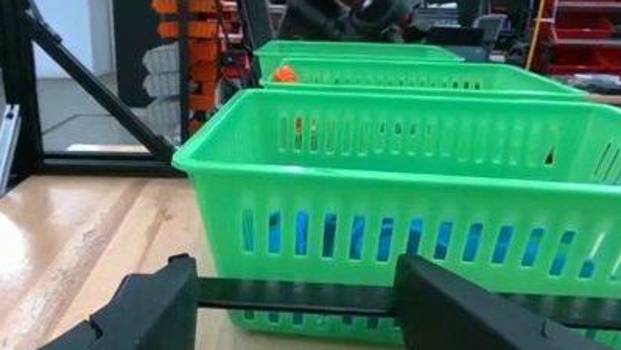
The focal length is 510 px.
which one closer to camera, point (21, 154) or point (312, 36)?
Point (312, 36)

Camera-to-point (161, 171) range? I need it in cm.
77.0 cm

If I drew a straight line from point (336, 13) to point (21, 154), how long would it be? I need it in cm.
50.1 cm

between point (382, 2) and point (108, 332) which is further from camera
Point (382, 2)

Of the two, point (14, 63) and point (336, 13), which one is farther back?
Point (14, 63)

